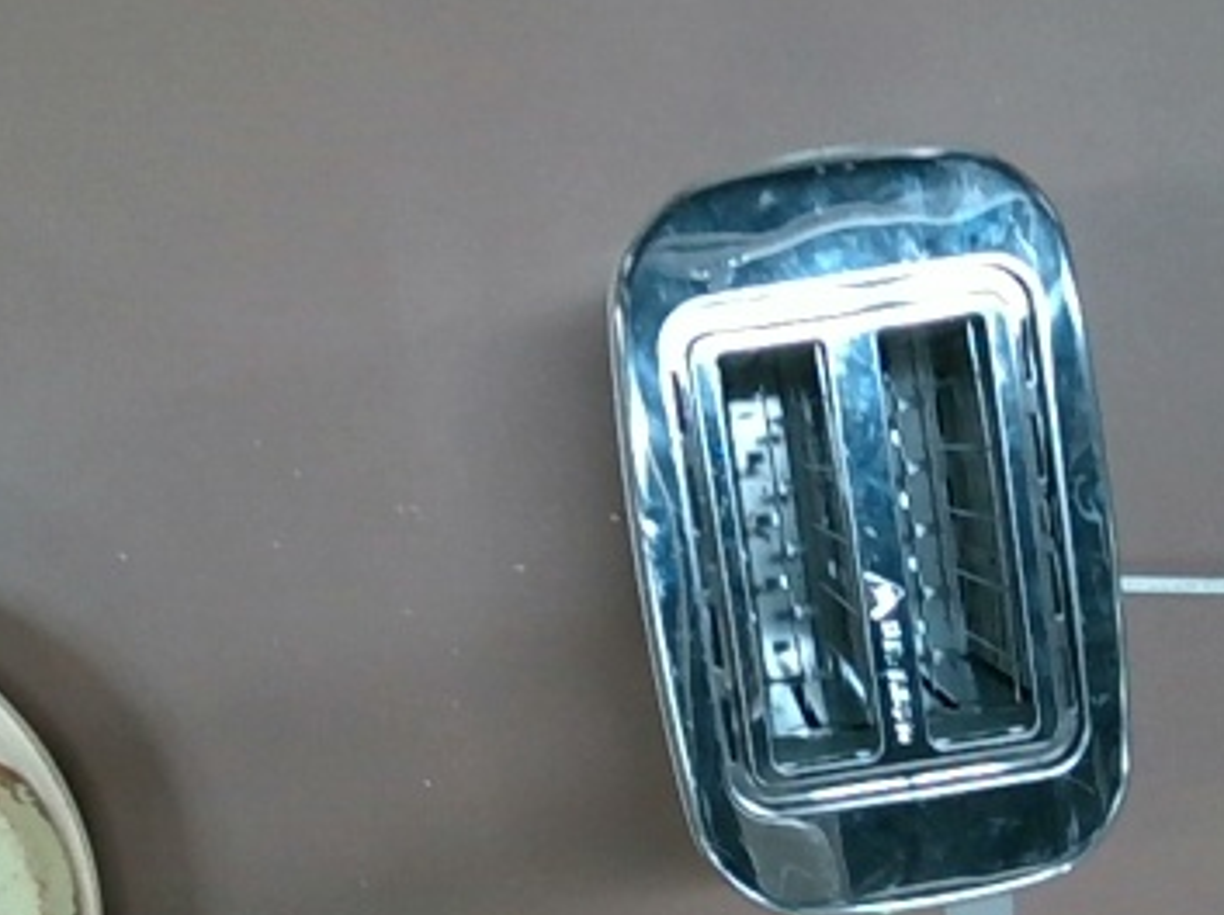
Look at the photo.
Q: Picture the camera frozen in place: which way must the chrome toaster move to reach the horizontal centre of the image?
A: left
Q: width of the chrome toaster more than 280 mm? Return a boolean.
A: false
